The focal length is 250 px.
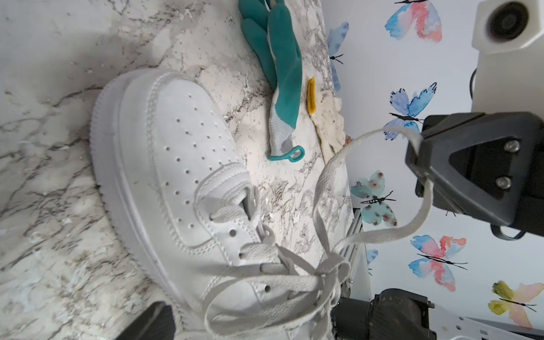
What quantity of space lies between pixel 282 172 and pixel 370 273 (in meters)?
0.56

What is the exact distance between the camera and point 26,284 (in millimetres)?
121

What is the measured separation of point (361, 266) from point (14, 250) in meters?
0.70

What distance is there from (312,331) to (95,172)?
0.16m

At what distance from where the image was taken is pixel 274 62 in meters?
0.30

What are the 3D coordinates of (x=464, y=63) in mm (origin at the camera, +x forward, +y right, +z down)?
(504, 385, -198)

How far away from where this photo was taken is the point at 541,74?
5.75 inches

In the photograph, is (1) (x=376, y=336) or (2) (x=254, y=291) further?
(2) (x=254, y=291)

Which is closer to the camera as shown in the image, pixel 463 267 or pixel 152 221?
pixel 152 221

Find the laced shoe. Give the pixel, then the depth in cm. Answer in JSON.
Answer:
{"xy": [174, 161], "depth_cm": 13.4}

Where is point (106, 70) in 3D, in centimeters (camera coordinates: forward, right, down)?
(16.0, -10.5, -5.9)

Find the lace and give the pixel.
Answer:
(333, 161)

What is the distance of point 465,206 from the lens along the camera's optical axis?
0.460ft

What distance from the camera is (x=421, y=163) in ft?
0.41

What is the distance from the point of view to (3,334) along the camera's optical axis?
114 mm

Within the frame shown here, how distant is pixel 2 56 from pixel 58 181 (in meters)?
0.06

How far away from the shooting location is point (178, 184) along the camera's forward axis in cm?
13.4

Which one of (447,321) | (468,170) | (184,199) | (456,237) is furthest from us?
(456,237)

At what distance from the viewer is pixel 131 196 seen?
13.7 cm
